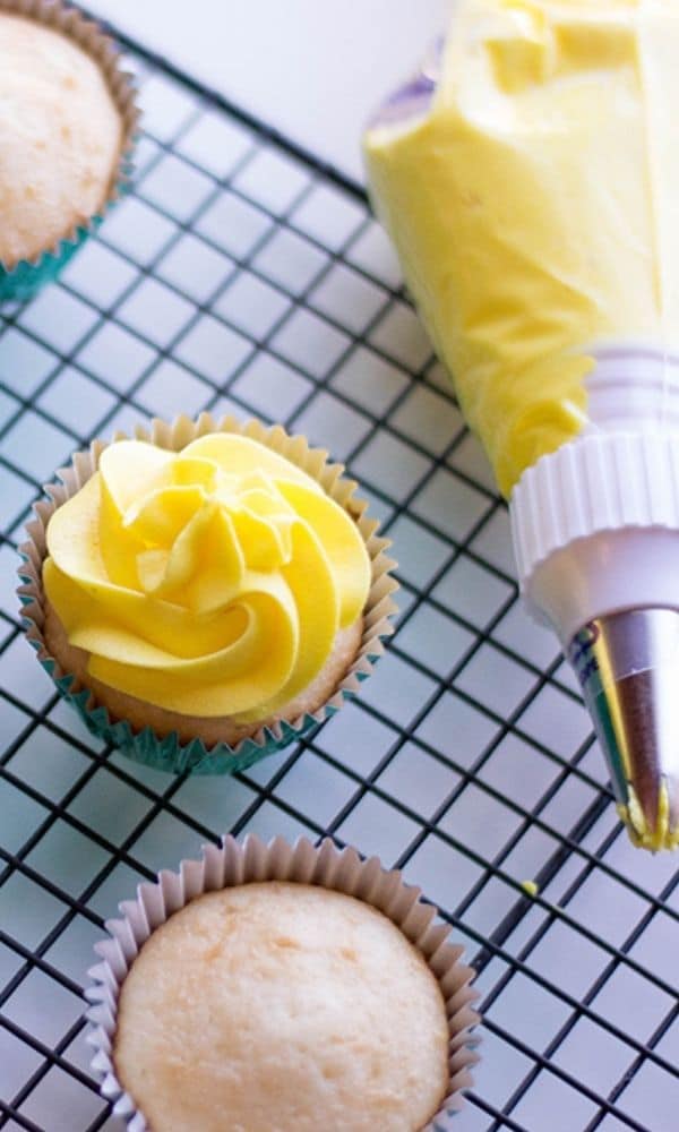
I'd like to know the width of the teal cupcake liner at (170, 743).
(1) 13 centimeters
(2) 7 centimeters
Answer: (2) 7 centimeters
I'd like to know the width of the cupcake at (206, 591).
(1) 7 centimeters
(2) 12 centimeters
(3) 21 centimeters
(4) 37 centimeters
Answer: (1) 7 centimeters
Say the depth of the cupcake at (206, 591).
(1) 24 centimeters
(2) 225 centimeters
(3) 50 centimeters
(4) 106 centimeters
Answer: (3) 50 centimeters
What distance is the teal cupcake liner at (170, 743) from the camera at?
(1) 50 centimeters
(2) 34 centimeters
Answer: (1) 50 centimeters
